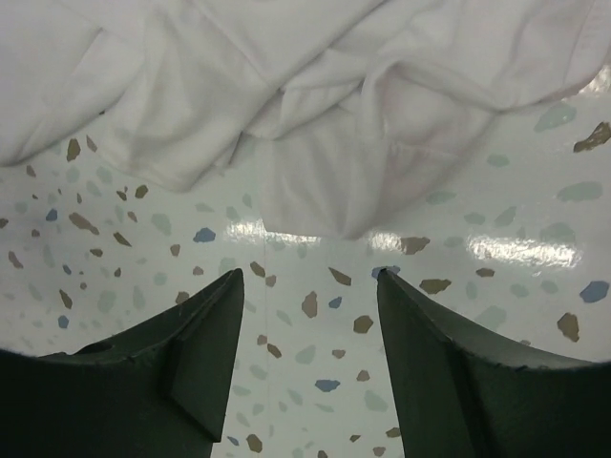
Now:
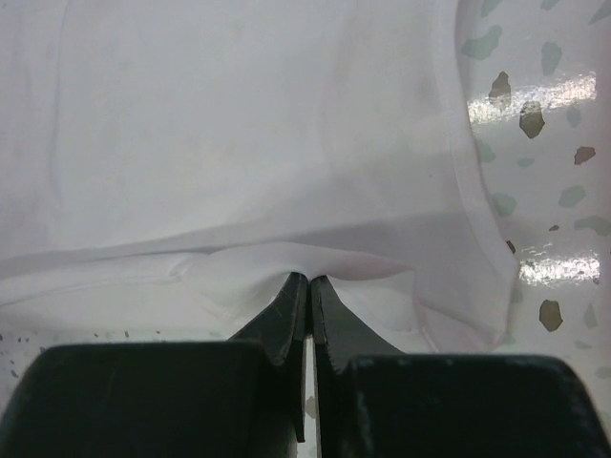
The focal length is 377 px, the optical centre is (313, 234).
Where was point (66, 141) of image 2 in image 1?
out of view
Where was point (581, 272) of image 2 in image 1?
out of view
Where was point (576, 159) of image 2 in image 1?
out of view
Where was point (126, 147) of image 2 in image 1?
out of view
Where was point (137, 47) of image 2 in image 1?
out of view
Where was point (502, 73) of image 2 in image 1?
out of view
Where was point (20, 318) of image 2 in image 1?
out of view
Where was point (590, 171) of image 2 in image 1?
out of view
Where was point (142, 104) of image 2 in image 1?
out of view
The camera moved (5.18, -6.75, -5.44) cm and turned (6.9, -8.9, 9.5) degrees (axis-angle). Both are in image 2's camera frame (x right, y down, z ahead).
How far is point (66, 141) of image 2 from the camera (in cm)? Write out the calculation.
Match in image 1: out of view, so can't triangulate
Depth ≈ 35.9 cm
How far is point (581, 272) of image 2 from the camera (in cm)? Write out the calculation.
Match in image 1: out of view, so can't triangulate
Depth ≈ 21.8 cm
